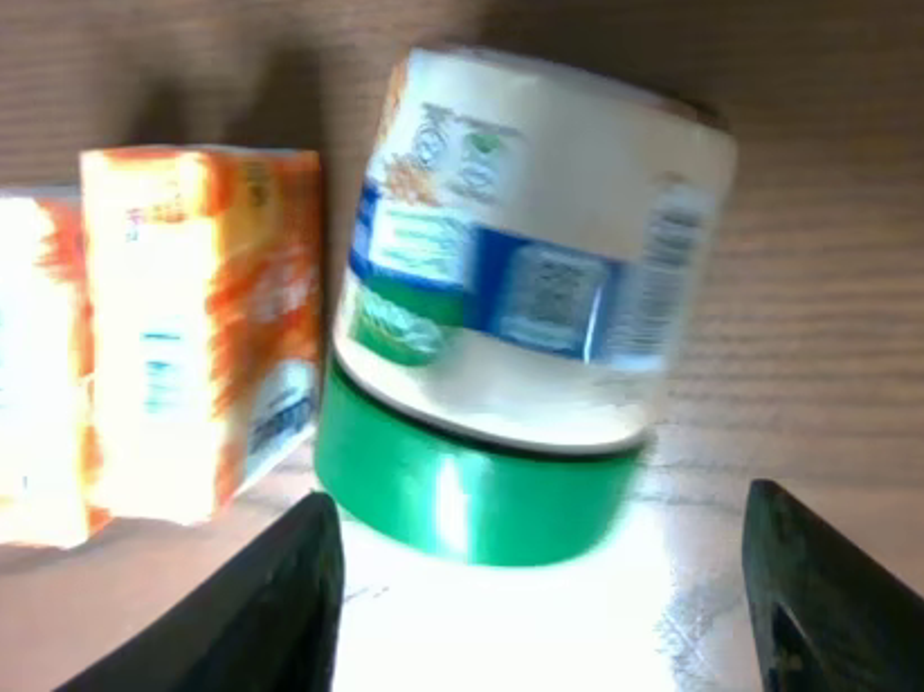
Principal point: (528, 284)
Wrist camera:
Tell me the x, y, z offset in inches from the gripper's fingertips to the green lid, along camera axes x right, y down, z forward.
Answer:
(-0.3, 0.1, 1.0)
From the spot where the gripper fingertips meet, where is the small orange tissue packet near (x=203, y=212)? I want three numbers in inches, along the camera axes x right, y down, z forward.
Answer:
(-2.4, -1.9, 1.6)
